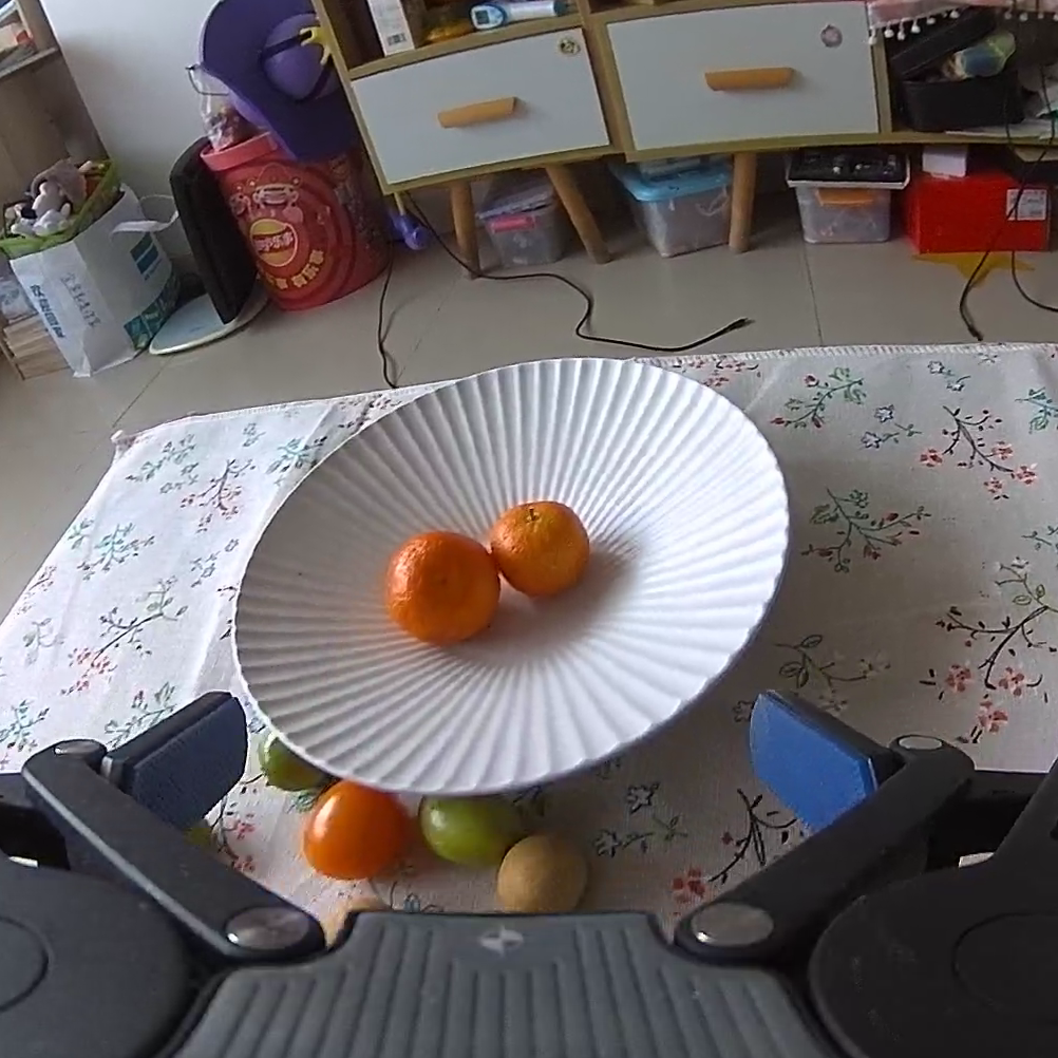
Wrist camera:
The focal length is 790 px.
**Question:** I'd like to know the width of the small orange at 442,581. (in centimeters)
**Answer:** 4.1 centimeters

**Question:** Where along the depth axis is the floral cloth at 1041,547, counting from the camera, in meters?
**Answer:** 0.253 meters

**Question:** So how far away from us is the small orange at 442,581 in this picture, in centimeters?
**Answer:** 27.5 centimeters

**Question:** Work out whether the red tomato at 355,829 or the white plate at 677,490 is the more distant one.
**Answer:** the white plate

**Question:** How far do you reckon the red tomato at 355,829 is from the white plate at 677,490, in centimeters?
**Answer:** 16.8 centimeters

